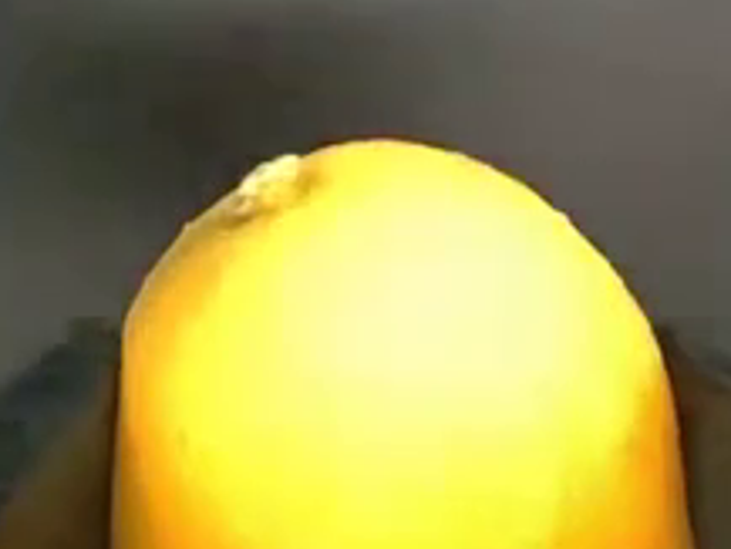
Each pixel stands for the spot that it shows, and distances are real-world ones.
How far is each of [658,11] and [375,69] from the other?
0.055m

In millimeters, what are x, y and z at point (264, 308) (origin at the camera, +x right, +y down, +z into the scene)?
(-9, 3, 99)

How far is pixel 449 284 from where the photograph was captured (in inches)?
3.97

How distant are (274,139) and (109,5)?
0.125 ft

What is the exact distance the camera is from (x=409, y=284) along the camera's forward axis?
0.330 ft

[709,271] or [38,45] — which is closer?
[38,45]

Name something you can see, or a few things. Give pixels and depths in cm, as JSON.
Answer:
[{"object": "yellow lemon", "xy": [402, 453], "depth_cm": 9.5}]

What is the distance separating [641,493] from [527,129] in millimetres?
118

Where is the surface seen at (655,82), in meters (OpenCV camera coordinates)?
(0.055, -0.037, 0.210)

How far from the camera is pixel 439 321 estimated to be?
99mm

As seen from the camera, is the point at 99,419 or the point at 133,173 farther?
the point at 133,173

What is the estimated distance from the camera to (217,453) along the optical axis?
0.096 m

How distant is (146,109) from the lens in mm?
191

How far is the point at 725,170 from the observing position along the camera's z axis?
0.220 m

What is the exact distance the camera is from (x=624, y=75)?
0.208 metres

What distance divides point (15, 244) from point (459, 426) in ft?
0.409

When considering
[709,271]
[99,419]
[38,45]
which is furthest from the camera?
[709,271]

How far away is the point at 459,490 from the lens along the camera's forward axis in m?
0.095
